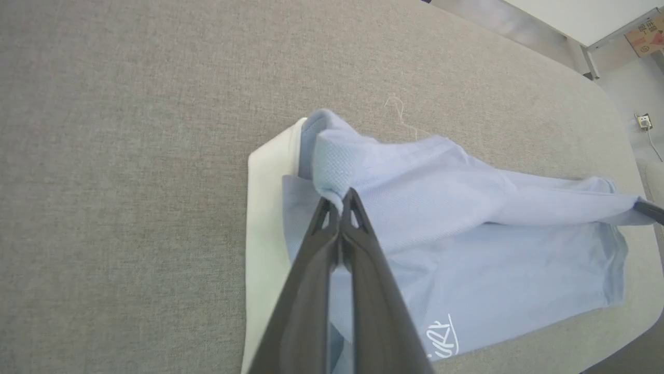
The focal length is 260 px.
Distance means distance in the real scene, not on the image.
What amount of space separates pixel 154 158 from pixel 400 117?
207 millimetres

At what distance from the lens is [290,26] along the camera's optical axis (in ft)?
0.746

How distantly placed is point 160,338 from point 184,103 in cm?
15.3

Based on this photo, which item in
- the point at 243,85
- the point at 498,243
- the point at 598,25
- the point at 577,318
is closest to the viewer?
the point at 243,85

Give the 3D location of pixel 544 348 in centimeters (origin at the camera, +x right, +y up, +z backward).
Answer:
(23.4, -18.9, -25.9)

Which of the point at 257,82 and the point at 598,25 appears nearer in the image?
the point at 257,82

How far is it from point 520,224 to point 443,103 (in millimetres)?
153

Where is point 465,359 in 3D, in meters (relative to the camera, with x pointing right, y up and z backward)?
(0.121, -0.166, -0.218)

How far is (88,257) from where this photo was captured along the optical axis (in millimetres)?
139

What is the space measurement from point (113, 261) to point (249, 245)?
0.256ft

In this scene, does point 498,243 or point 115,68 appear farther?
point 498,243

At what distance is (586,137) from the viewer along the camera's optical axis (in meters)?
0.396

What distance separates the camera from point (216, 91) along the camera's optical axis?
0.614 ft

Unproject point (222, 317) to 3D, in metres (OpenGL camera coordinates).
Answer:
(-0.070, -0.091, -0.158)

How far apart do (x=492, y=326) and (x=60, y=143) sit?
1.196 ft

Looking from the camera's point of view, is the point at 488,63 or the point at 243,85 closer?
the point at 243,85

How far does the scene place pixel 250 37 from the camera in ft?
0.687

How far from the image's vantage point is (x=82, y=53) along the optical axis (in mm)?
162

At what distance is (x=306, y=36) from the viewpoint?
23.1 cm

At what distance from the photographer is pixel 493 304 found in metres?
0.234

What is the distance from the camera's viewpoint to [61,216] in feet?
0.455

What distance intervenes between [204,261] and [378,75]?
0.222 meters

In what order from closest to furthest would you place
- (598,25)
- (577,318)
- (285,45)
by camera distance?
(285,45)
(577,318)
(598,25)
